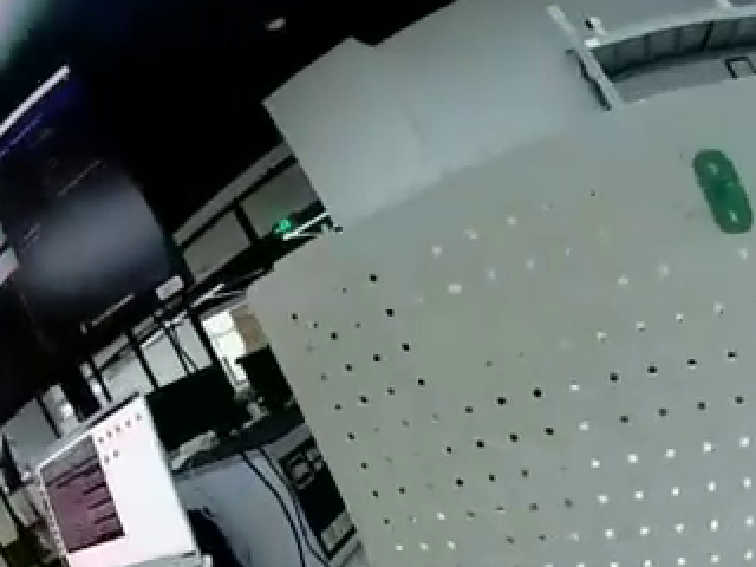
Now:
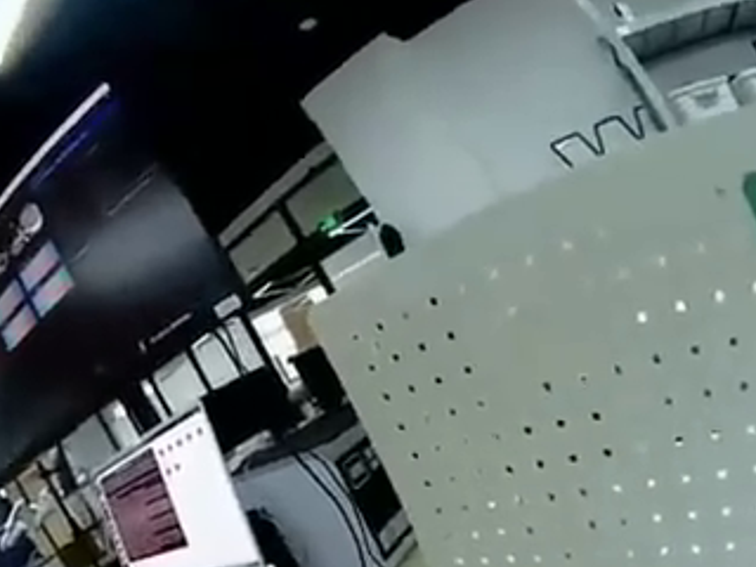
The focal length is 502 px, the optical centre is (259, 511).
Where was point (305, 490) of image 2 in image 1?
[250, 489]
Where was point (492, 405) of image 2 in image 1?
[431, 383]
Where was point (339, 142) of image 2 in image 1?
[297, 142]
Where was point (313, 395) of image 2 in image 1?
[258, 395]
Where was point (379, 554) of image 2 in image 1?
[322, 553]
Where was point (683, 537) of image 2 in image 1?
[630, 519]
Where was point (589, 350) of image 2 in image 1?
[531, 326]
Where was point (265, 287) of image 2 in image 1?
[217, 287]
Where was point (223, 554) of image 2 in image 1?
[159, 543]
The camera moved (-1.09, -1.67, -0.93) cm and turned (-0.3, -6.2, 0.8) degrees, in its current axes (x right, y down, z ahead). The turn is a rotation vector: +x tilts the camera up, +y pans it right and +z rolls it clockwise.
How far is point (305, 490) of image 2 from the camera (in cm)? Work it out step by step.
Match in image 1: (250, 489)
Lens distortion: small
With the camera's turn undone = (250, 489) rotated by (0.3, 6.2, -0.8) degrees = (304, 486)
Parallax in y = 486 − 490 = -4 px, too small to triangulate
Depth by eye ≈ 251.9 cm
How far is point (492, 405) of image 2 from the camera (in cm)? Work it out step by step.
Match in image 1: (431, 383)
Lens distortion: too large to triangulate
Depth by eye ≈ 30.9 cm
